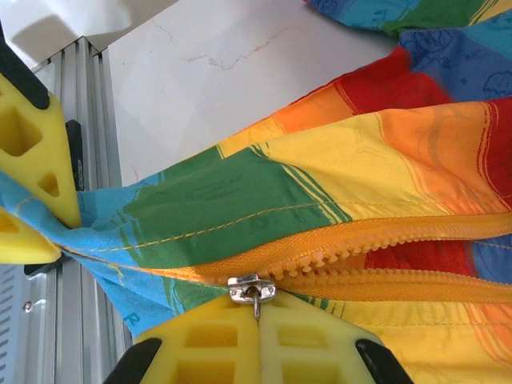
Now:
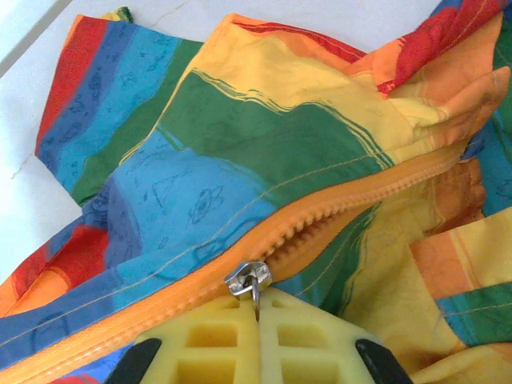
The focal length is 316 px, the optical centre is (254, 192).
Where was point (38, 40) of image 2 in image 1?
out of view
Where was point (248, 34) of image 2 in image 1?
out of view
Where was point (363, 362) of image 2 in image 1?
on the gripper
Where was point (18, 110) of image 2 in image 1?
out of view
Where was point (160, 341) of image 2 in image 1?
on the gripper
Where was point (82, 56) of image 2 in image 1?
out of view
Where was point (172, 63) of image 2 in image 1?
out of view
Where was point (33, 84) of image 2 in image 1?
out of view
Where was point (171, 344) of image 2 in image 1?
on the gripper
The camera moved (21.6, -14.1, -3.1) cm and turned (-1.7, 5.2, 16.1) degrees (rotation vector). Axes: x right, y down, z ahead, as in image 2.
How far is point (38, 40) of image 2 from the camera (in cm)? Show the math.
In image 1: out of view, so can't triangulate
Estimated depth ≈ 46.3 cm
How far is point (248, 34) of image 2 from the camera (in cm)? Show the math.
In image 1: out of view, so can't triangulate
Estimated depth ≈ 26.7 cm
